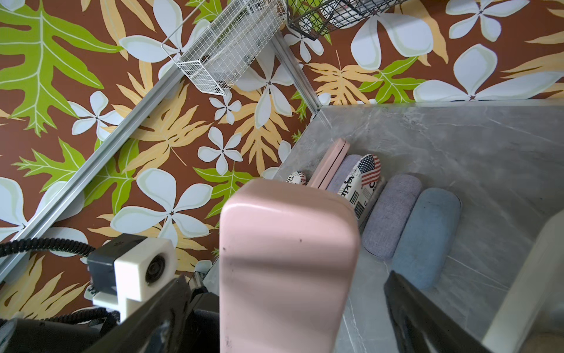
[request] What about the pink case @ (x=333, y=157), within 670 millimeters of the jaw tips?
[1] No [2] Yes
[reply] 2
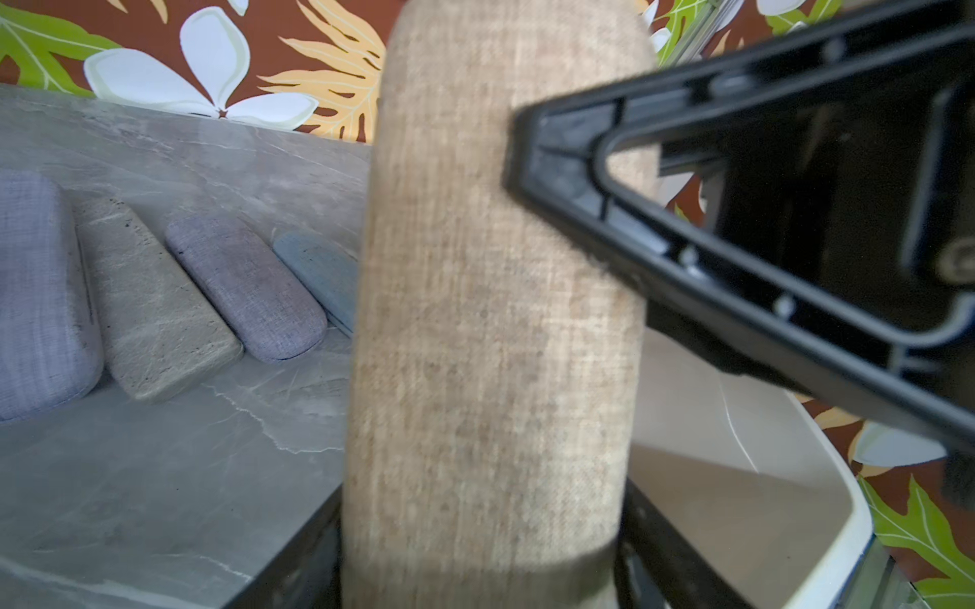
[request] What about the cream-white plastic tub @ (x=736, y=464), within 420 millimeters of the jaw tips?
[1] No [2] Yes
[reply] 2
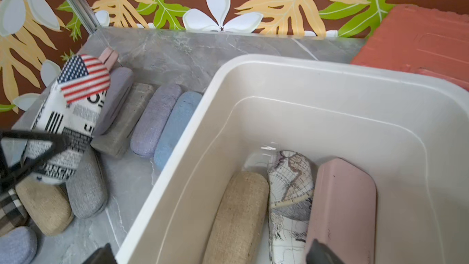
[request] What about the pink case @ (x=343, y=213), within 500 millimeters of the jaw tips?
[1] Yes [2] No
[reply] 1
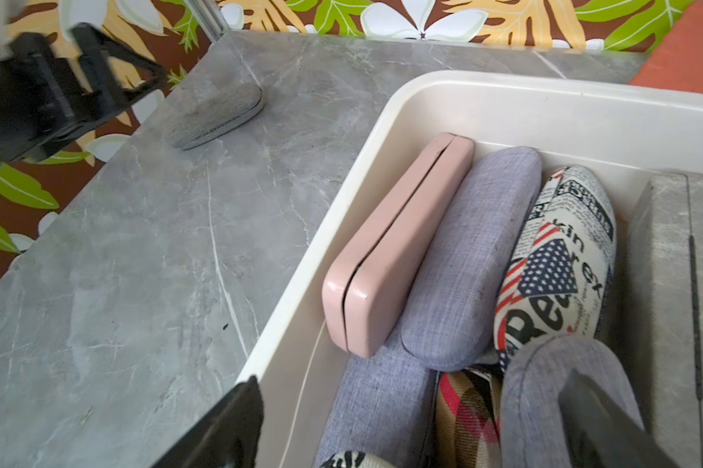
[request] What about the pink case @ (x=373, y=270), within 200 millimeters of the jaw tips?
[1] Yes [2] No
[reply] 1
